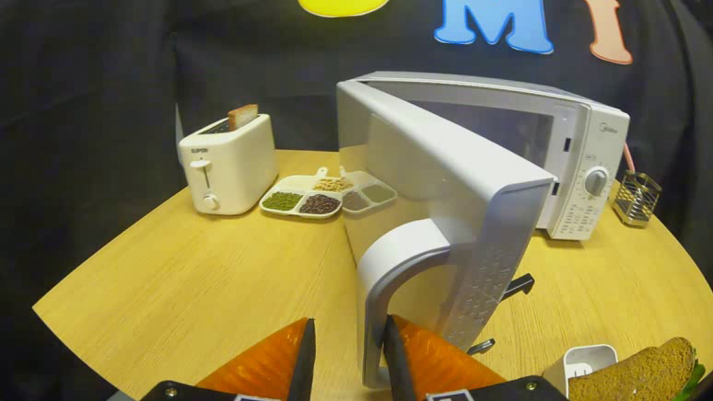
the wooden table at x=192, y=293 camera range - 13 inches
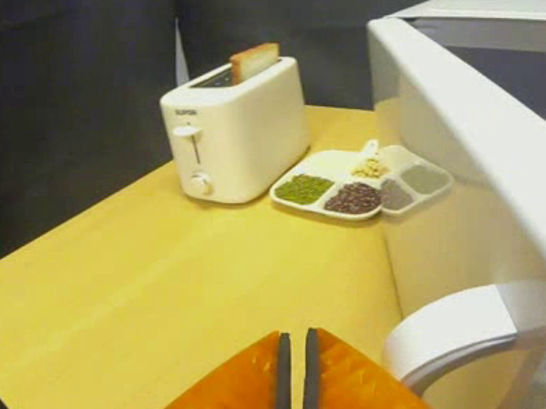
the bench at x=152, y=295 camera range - 18 inches
